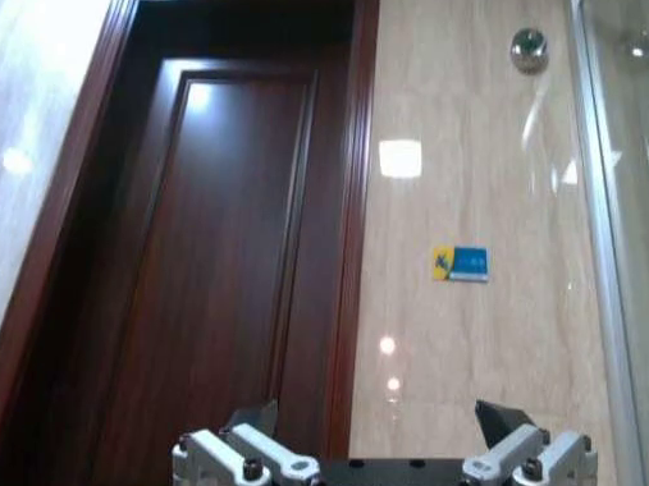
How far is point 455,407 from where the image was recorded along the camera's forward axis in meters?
0.82

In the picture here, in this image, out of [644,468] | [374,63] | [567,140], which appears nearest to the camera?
[644,468]

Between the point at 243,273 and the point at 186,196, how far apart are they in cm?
27.4

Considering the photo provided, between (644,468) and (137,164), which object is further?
(137,164)

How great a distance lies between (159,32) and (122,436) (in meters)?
0.97

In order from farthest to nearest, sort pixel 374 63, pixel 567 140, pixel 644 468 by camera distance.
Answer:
pixel 374 63 > pixel 567 140 > pixel 644 468

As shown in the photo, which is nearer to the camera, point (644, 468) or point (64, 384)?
point (644, 468)

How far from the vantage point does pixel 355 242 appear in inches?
37.50

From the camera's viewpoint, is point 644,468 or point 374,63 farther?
point 374,63

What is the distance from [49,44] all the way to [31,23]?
118mm

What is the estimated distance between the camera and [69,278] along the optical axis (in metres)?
1.13

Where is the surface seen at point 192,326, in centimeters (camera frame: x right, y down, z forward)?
(-33.5, 16.1, 108.4)

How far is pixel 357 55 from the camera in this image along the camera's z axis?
1.16 meters

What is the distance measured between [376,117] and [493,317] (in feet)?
1.58

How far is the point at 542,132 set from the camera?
992 millimetres

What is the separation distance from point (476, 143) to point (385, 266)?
331mm

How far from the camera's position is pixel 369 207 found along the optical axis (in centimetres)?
99.7

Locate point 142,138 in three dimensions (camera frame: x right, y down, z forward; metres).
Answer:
(-0.558, -0.240, 1.343)

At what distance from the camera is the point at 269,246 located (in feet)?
3.68

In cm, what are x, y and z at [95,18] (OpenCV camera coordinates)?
(-72.7, -53.4, 141.2)

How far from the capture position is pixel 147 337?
1.11 metres

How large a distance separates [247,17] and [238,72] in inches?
5.07

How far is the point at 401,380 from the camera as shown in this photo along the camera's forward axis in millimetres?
860
